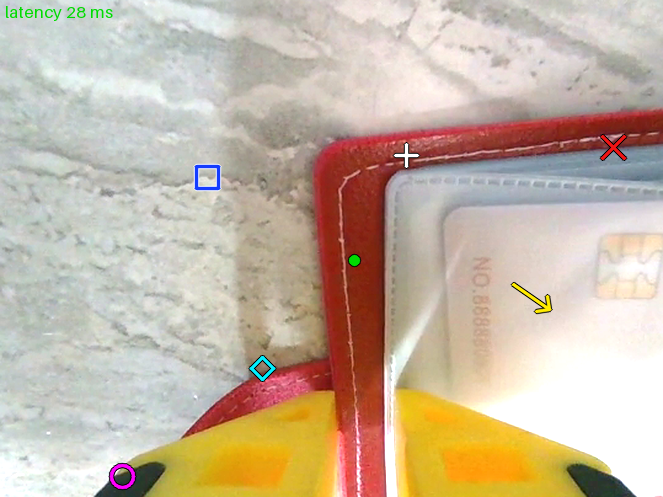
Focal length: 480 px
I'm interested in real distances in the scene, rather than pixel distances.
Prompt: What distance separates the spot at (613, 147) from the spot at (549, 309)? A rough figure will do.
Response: 30 mm.

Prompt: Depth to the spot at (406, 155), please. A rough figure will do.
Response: 72 mm.

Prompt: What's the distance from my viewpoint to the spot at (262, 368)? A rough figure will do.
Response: 88 mm.

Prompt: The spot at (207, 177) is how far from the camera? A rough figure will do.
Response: 69 mm.

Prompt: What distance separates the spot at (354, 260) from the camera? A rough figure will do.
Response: 77 mm.

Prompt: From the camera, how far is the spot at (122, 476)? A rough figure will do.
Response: 63 mm.

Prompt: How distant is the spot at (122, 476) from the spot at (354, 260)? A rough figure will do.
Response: 43 mm.

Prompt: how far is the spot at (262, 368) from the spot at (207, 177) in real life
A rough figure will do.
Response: 38 mm.

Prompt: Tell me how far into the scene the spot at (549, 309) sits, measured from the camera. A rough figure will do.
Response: 84 mm.

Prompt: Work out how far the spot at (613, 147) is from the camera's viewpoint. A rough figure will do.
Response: 76 mm.

